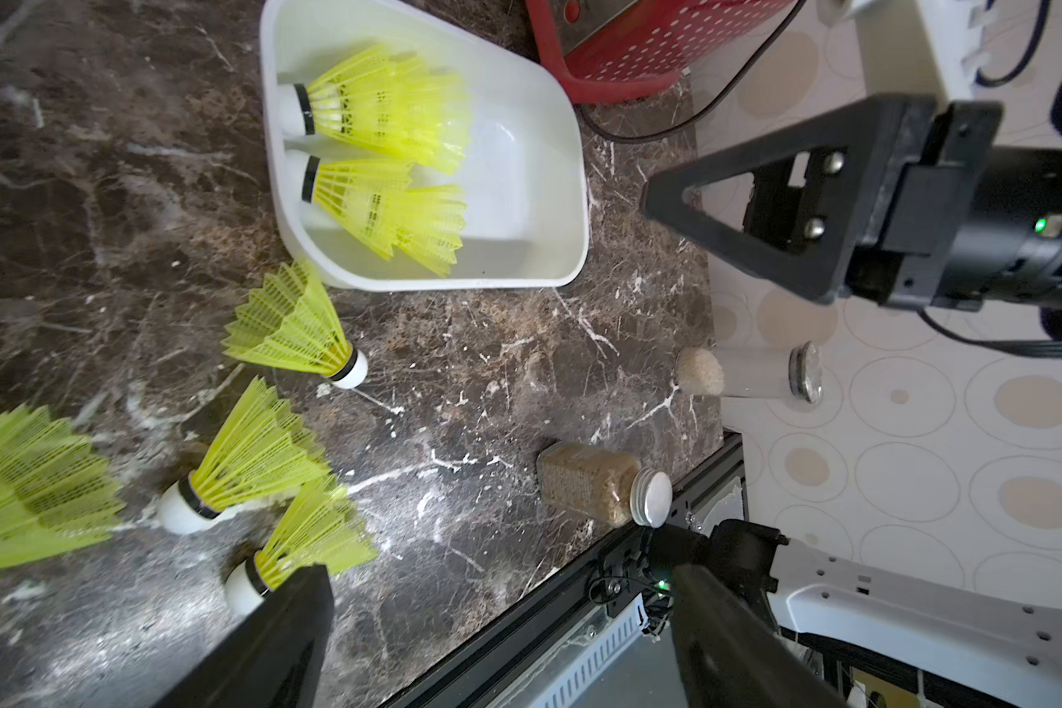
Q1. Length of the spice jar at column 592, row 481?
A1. The estimated length of the spice jar at column 592, row 481 is 119 mm.

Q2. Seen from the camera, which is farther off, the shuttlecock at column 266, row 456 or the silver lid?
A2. Ranking the shuttlecock at column 266, row 456 and the silver lid by depth, the farther comes out as the silver lid.

